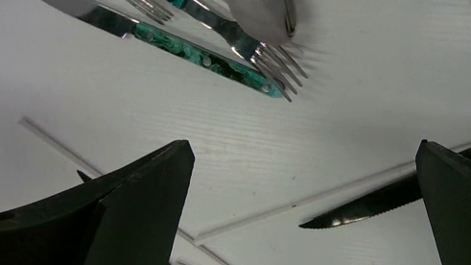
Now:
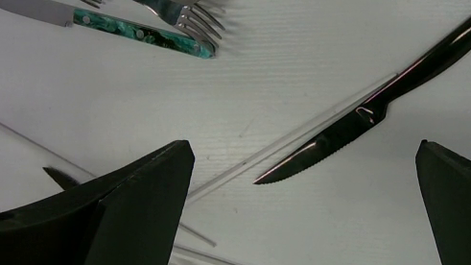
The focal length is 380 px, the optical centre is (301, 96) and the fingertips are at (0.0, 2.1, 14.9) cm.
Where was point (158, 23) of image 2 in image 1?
[228, 53]
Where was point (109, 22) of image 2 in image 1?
[175, 43]
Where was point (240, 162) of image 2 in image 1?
[288, 203]
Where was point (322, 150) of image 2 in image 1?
[379, 205]
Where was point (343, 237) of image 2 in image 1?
out of view
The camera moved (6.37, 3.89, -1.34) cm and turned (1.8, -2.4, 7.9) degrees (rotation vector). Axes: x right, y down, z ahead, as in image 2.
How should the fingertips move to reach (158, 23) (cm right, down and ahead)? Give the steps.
Match in image 1: (228, 53)
Lens distortion: small
Without the rotation = (228, 53) rotated by (-1.8, 2.4, -7.9) degrees = (240, 75)
Disparity in x = 240 - 158 = 82 px
Pixels from centre = 240 - 301 = -61 px
Depth = (focal length * move right - pixels from centre * move ahead) / disparity = (380 * 6.37 - (-61) * (-1.34)) / 82 = (2420.6 - 81.74) / 82 = 2338.86 / 82 = 28.5 cm
Right of the camera = (x - centre x) * depth / focal length = (158 - 301) * 28.5 / 380 = -10.7 cm
Down from the camera = (y - centre y) * depth / focal length = (23 - 96) * 28.5 / 380 = -5.5 cm
From the fingertips = (right, down, depth) - fingertips = (-10.7, -5.5, 28.5) - (0.0, 2.1, 14.9) = (-10.7, -7.6, 13.6) cm
Between the fingers? no
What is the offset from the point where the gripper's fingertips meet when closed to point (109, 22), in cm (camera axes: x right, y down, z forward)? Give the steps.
Match in image 1: (175, 43)
Lens distortion: small
Without the rotation = (175, 43) rotated by (-1.8, 2.4, -7.9) degrees = (188, 72)
Disparity in x = 188 - 109 = 79 px
Pixels from centre = 188 - 301 = -113 px
Depth = (focal length * move right - pixels from centre * move ahead) / disparity = (380 * 6.37 - (-113) * (-1.34)) / 79 = (2420.6 - 151.42) / 79 = 2269.18 / 79 = 28.7 cm
Right of the camera: about -14.7 cm
Down from the camera: about -5.6 cm
From the fingertips = (right, down, depth) - fingertips = (-14.7, -5.6, 28.7) - (0.0, 2.1, 14.9) = (-14.7, -7.7, 13.8) cm
Between the fingers? no
